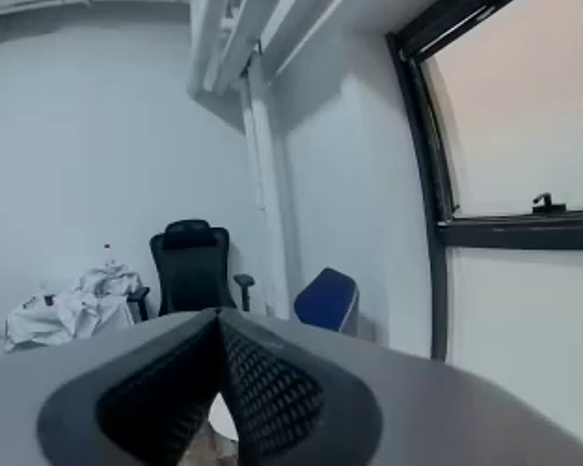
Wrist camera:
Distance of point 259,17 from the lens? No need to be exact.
Approximately 3 feet
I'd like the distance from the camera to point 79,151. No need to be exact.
Approximately 5 feet
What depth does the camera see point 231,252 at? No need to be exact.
Approximately 6 feet
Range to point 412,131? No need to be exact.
Approximately 4 feet
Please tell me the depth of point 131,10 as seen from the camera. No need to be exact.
Approximately 5 feet
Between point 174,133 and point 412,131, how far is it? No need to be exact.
Approximately 5 feet
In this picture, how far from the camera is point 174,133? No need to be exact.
Approximately 6 feet
